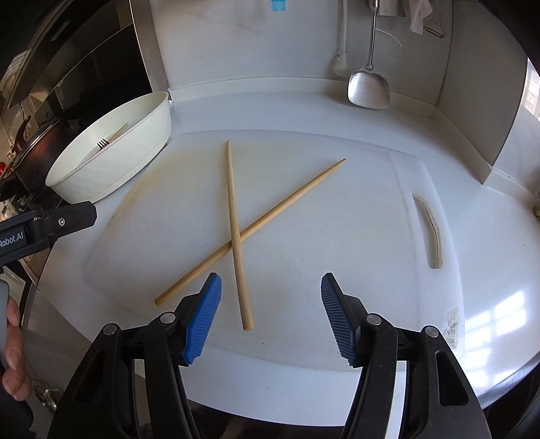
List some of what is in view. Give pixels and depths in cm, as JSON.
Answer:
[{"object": "metal spatula", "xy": [368, 88], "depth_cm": 32.3}, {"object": "white cutting board", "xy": [337, 209], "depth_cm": 19.0}, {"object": "white brush", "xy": [341, 64], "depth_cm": 34.4}]

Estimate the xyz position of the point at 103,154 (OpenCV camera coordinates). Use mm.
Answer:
(-221, -100, 192)

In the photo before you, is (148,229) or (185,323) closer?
(185,323)

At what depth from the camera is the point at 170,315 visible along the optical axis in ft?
0.25

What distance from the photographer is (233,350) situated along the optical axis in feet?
0.42

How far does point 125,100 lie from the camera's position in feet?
1.33

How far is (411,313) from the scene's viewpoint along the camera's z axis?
0.422 feet

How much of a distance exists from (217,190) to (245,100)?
1.043 feet

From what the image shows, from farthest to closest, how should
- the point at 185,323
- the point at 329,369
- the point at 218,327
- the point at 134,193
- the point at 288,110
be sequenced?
the point at 288,110, the point at 134,193, the point at 218,327, the point at 329,369, the point at 185,323

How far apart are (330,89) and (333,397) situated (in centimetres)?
55.9

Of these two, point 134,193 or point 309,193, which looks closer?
point 309,193

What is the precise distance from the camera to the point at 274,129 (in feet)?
0.99

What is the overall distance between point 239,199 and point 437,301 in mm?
213

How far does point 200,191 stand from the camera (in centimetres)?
21.6

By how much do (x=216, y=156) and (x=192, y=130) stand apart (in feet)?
0.44

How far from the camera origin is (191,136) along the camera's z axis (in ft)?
0.98

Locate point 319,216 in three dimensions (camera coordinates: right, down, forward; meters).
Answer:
(0.043, -0.013, 0.186)

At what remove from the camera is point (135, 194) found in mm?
228
